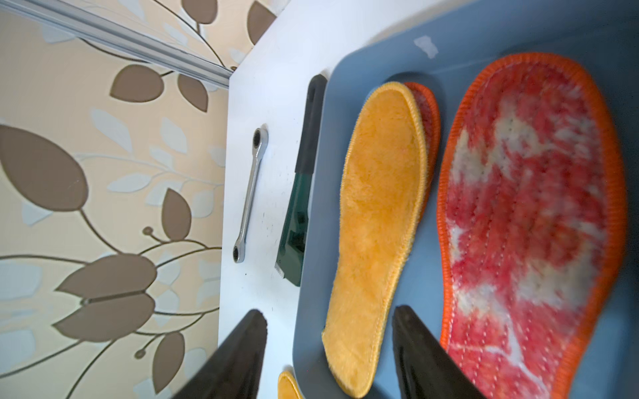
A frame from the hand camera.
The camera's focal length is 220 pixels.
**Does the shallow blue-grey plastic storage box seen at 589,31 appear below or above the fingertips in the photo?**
The shallow blue-grey plastic storage box seen at 589,31 appears above the fingertips in the photo.

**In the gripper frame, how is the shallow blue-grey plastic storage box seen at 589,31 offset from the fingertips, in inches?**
The gripper should go 4.8 inches to the right, 4.2 inches up and 2.5 inches forward.

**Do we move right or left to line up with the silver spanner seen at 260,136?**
I'm going with left.

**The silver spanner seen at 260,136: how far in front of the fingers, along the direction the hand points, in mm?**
Looks like 283 millimeters.

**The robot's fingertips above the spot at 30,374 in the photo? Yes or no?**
Yes.

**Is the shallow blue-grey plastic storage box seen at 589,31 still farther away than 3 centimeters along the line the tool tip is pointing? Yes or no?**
Yes

